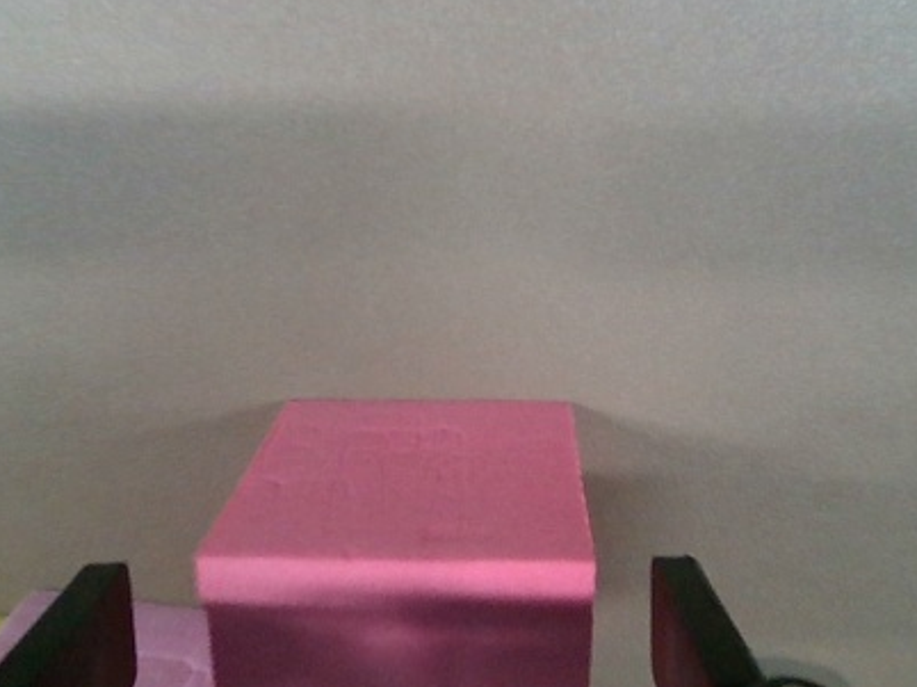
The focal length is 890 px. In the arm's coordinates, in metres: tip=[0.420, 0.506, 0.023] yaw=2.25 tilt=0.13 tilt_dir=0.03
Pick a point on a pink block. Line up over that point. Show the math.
Pink block: at (398, 553)
Going straight down, the gripper lands at: (394, 571)
Gap right in the picture ≈ 0.006 m
Gap up in the picture ≈ 0.025 m
Picture right, in the arm's axes = (cos(yaw), sin(yaw)) = (cos(2.25), sin(2.25)) = (-0.628, 0.778)
Picture up, in the arm's axes = (-sin(yaw), cos(yaw)) = (-0.778, -0.628)
Move = gap right · picture right + gap up · picture up = 0.006 · (-0.628, 0.778) + 0.025 · (-0.778, -0.628) = (-0.023, -0.011) m
Target = tip + move = (0.420, 0.506) + (-0.023, -0.011) = (0.397, 0.495) m
Length of the move = √((-0.023)² + (-0.011)²) = 0.025 m
Already lined up (within 0.02 m)? 0.025 ≥ 0.02, so no
